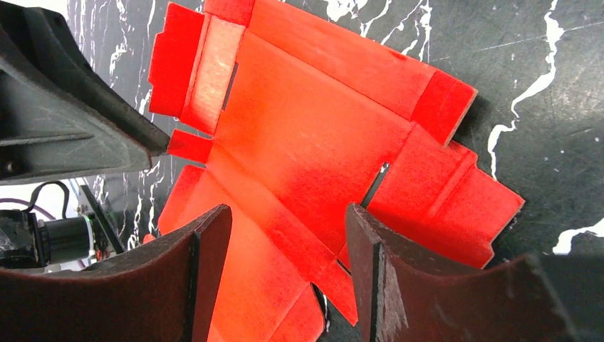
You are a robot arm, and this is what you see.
Is the point at (89, 240) nearer to the camera than the point at (256, 154), or the other way round?
A. the point at (89, 240) B. the point at (256, 154)
Answer: B
Is the point at (549, 235) in front of the point at (409, 142), as seen from the camera?
A. Yes B. No
Answer: A
Which one is more distant from the lens: the point at (20, 102) or the point at (394, 313)?
A. the point at (394, 313) B. the point at (20, 102)
Answer: B
how far away is the point at (76, 180) from the camera in this shot
A. 9.8 inches B. 43.3 inches C. 20.6 inches
Answer: C
Could you work out the distance between the point at (89, 240) and the point at (76, 180)?
A. 5.9 inches B. 8.6 inches
Answer: A
